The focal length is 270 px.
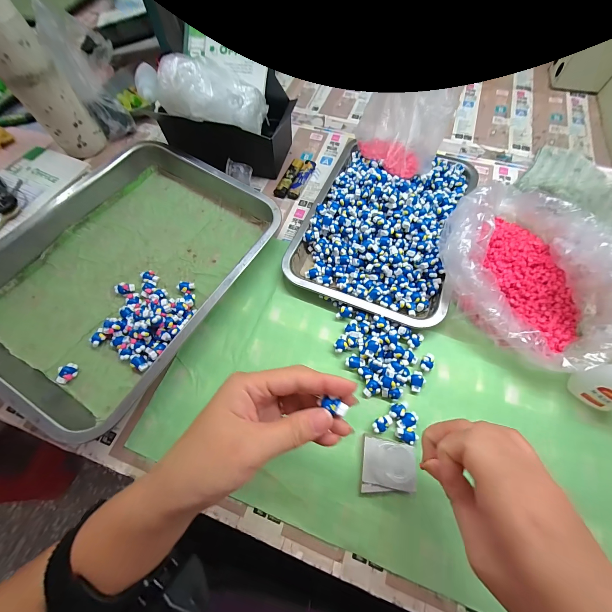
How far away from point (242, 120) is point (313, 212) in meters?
0.16

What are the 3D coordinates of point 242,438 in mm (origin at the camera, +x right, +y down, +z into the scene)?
(-39, 82, 168)

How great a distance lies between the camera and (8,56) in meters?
0.32

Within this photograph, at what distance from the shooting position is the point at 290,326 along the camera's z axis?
341 millimetres

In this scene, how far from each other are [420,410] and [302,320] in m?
0.17

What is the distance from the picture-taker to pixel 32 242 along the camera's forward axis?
35.3 cm

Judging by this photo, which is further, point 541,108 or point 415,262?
point 541,108

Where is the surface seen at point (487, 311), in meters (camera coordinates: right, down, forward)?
(0.196, 0.006, 0.294)

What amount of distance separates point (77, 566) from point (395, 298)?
346mm

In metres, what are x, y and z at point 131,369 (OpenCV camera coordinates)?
(-0.203, 0.074, 0.317)

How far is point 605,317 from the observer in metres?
0.29

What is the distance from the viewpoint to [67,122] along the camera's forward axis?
39.8cm

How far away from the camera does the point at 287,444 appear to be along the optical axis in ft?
0.58

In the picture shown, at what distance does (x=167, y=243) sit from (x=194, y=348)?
16.6cm

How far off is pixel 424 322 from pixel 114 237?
432 millimetres

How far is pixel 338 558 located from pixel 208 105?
0.53 m

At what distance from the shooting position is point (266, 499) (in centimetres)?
26.0

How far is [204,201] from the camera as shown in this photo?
42.2 cm

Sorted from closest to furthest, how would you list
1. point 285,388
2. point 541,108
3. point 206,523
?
point 285,388
point 206,523
point 541,108

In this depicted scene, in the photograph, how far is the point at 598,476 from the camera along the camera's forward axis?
26.2 cm

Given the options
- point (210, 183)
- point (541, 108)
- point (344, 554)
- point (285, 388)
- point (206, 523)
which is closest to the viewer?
point (285, 388)

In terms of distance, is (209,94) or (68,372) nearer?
(68,372)

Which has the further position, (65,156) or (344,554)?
(65,156)
